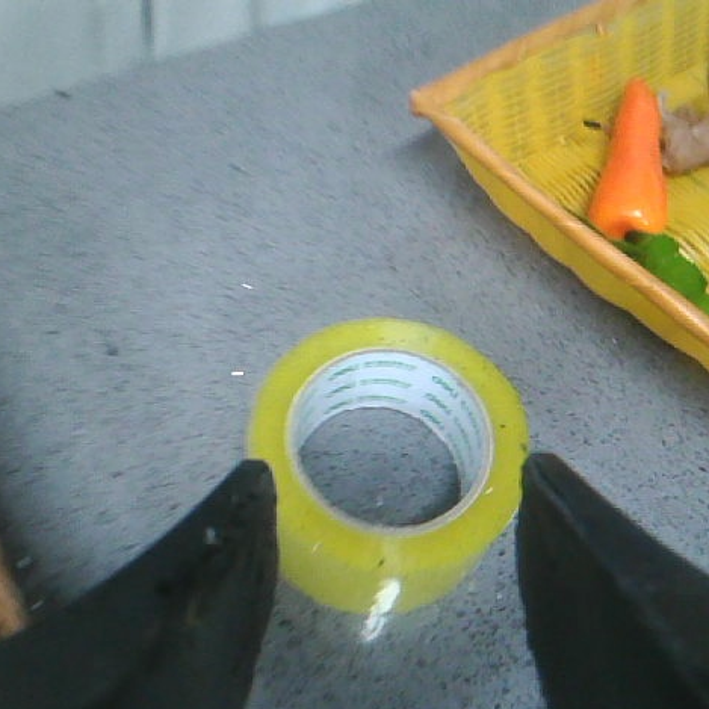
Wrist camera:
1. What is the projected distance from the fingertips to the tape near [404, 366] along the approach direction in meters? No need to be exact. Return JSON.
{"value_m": 0.20}
